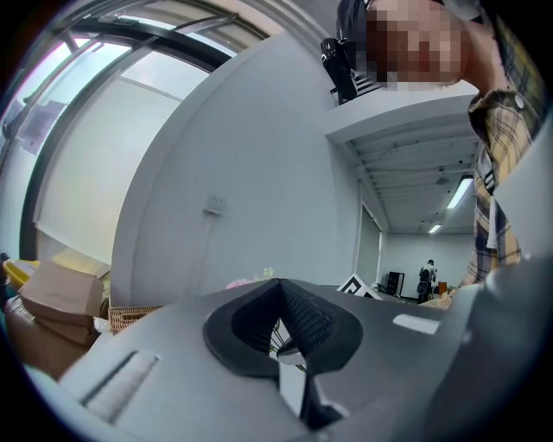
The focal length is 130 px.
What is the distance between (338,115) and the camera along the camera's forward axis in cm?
120.8

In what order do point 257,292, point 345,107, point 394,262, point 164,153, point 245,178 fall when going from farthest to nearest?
point 394,262, point 345,107, point 245,178, point 164,153, point 257,292

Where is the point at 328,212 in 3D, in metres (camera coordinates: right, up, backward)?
(0.511, 0.058, -1.255)

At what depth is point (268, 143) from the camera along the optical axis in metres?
0.785

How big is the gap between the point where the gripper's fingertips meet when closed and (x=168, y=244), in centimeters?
57.2

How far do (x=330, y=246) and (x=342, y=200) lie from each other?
1.995ft

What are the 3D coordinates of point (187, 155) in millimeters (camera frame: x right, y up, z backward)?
(-408, 286, -490)

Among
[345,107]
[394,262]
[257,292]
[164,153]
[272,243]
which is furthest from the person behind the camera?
[394,262]

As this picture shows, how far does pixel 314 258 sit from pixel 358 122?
1.423m

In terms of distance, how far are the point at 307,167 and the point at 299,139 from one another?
0.839 feet

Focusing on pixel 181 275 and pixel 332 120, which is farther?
pixel 332 120

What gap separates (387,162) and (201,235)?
255.2 cm

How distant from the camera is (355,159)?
1.603 metres

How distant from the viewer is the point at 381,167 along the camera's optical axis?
1.767m

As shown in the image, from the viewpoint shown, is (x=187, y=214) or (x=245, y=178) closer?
(x=187, y=214)

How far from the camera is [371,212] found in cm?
299.1

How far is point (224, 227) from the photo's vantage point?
1.996 ft

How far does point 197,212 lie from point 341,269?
1.659 meters

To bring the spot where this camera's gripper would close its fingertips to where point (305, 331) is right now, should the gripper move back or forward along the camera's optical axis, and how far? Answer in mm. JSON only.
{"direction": "back", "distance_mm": 39}

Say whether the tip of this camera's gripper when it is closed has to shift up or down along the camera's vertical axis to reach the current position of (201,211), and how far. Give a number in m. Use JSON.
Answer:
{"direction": "up", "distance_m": 0.087}

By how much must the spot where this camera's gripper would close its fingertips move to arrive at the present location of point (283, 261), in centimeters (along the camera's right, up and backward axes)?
(3.3, -23.5, -74.4)

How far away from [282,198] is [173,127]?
0.718 m

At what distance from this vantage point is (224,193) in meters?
0.609

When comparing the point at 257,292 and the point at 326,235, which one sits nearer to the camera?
the point at 257,292

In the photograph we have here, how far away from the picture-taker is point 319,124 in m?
1.233

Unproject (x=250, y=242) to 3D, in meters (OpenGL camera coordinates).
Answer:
(-0.151, -0.130, -0.698)

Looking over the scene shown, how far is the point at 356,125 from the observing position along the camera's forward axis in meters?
1.064
